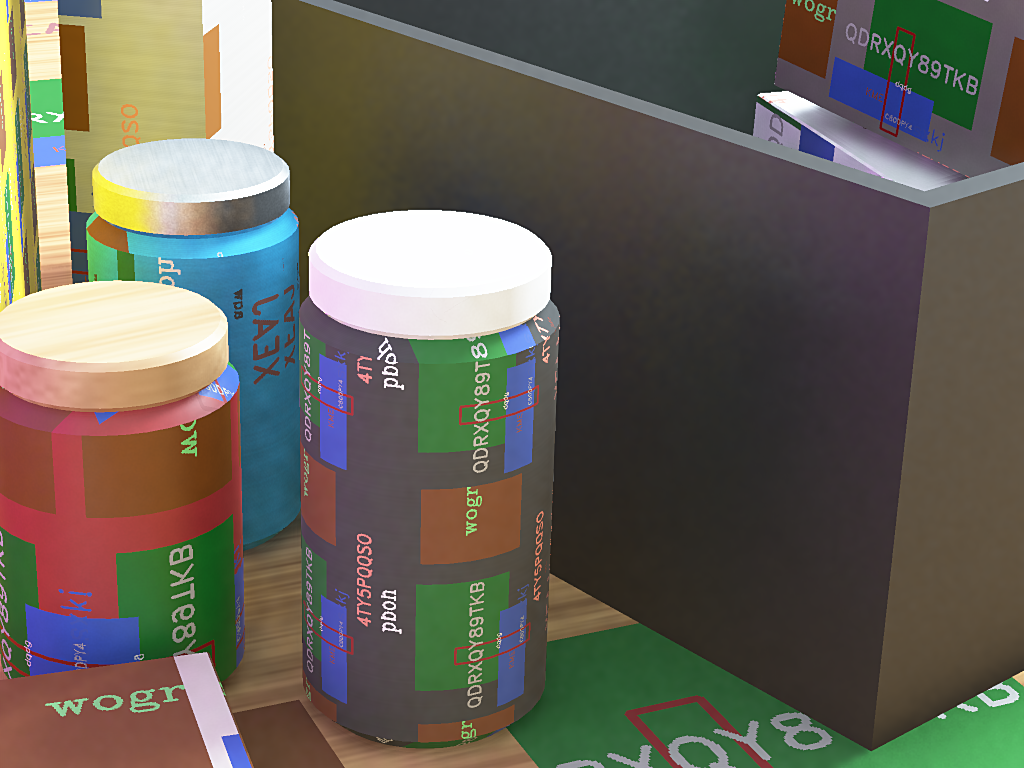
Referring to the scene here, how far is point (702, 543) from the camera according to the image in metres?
0.690

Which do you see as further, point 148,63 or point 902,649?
point 148,63

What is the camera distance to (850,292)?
61.8cm

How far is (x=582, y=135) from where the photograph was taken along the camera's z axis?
686mm

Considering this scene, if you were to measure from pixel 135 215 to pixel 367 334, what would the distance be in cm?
13.9

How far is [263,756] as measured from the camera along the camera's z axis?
64.4cm

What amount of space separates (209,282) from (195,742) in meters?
0.172

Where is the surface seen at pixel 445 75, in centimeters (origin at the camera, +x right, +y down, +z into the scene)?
(-2.2, -10.2, 73.0)

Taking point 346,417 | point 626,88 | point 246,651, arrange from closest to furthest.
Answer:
point 346,417 → point 246,651 → point 626,88

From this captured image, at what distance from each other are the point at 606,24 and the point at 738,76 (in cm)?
8.9

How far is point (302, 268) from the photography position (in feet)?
2.696

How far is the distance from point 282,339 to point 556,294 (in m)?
0.095

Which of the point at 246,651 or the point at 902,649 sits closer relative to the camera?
the point at 902,649

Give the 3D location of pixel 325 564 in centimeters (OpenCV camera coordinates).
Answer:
(-5.4, 5.2, 63.4)

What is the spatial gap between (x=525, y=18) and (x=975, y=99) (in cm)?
18.1

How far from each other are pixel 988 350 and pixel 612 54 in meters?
0.318

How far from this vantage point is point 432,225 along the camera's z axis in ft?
2.095

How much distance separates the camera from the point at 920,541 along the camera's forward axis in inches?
25.10

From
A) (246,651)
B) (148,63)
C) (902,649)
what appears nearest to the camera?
(902,649)

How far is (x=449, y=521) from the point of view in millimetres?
615

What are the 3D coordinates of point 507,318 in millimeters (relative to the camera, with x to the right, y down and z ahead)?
(-1, -18, 602)

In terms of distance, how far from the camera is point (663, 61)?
927 mm
